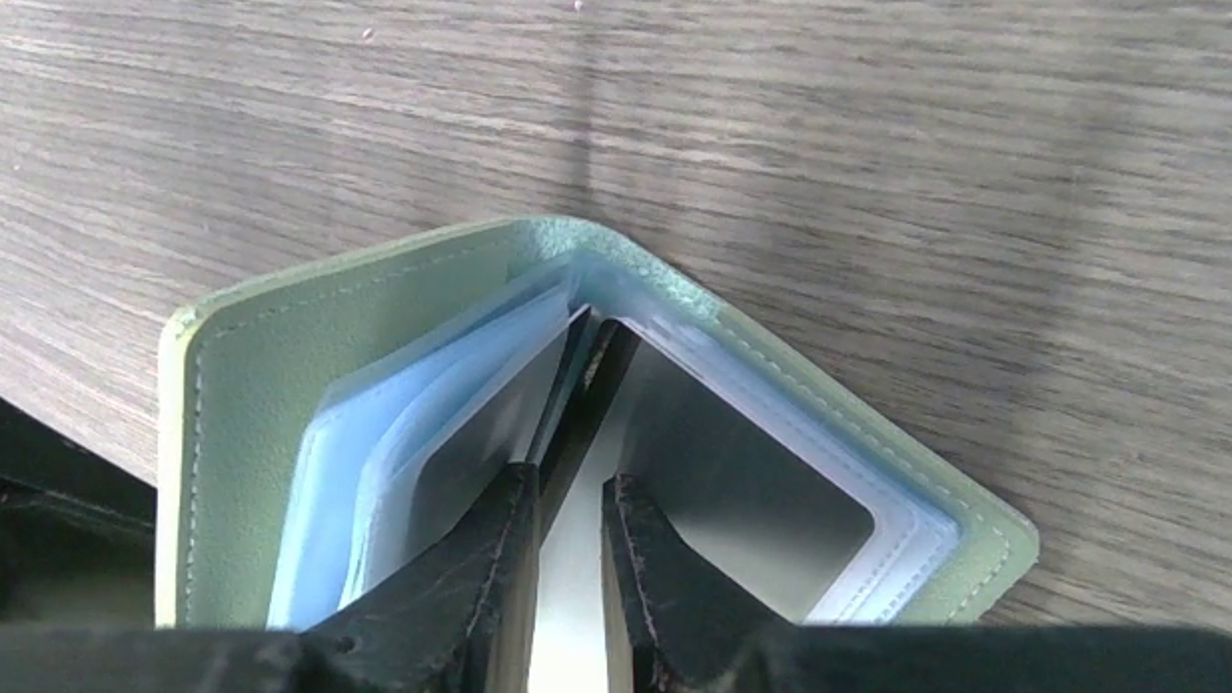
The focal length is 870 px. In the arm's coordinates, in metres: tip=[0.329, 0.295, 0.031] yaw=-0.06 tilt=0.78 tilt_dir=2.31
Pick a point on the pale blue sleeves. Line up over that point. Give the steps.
Pale blue sleeves: at (392, 442)
Where the gripper would land: (620, 451)
Offset right in the image ≈ -0.005 m
Offset up in the image ≈ 0.019 m
Image right, in the arm's axes = (cos(yaw), sin(yaw)) = (cos(-0.06), sin(-0.06)) = (0.998, -0.060)
Image up, in the arm's axes = (-sin(yaw), cos(yaw)) = (0.060, 0.998)
Move = offset right × image right + offset up × image up = -0.005 × (0.998, -0.060) + 0.019 × (0.060, 0.998) = (-0.004, 0.019) m
Target = tip + move = (0.329, 0.295) + (-0.004, 0.019) = (0.325, 0.314) m
Length of the move = √((-0.004)² + 0.019²) = 0.019 m
Already lined up (within 0.02 m)? 0.019 < 0.02, so yes
